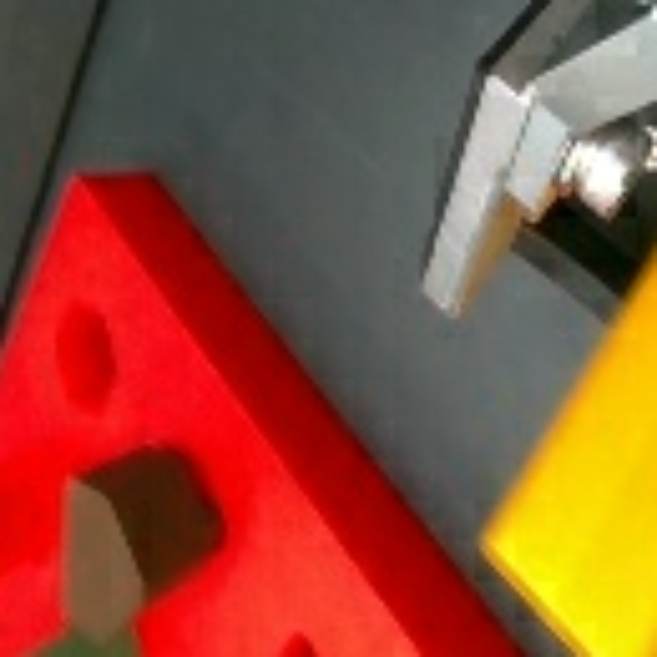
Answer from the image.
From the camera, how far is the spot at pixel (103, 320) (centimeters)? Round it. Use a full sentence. Seen from the camera, the spot at pixel (103, 320) lies at a depth of 35 cm.
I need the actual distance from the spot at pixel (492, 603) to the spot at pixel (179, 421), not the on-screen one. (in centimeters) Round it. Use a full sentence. In the real scene, the spot at pixel (492, 603) and the spot at pixel (179, 421) are separated by 13 cm, point to point.
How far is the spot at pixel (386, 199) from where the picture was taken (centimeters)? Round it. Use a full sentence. The estimated depth of the spot at pixel (386, 199) from the camera is 31 cm.
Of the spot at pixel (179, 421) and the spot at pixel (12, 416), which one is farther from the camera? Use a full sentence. Measured from the camera, the farther of the spot at pixel (12, 416) and the spot at pixel (179, 421) is the spot at pixel (12, 416).
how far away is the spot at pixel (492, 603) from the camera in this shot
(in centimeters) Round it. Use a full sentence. The spot at pixel (492, 603) has a depth from the camera of 31 cm.
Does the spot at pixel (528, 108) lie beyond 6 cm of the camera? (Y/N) Y
